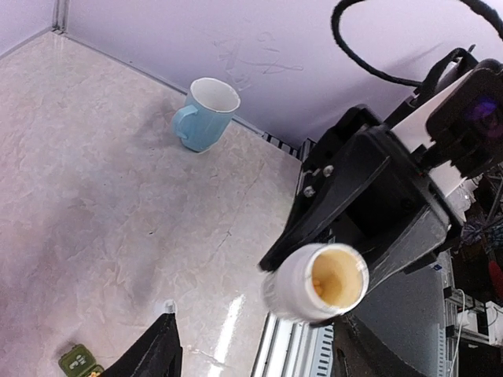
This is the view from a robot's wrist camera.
Which direction, right or left, would the pale blue mug need to go to end up on the other side of the white bottle at <334, 274> as seen by the camera?
A: right
B: left
A: right
Starting at the pale blue mug in the picture, which horizontal direction leads toward the white bottle at <334, 274>, left or right?
A: left
B: right
B: right
Using top-left origin pixel coordinates, which of the pale blue mug or the white bottle at <334, 274> has the maximum vertical coordinate?
A: the pale blue mug
B: the white bottle
B: the white bottle
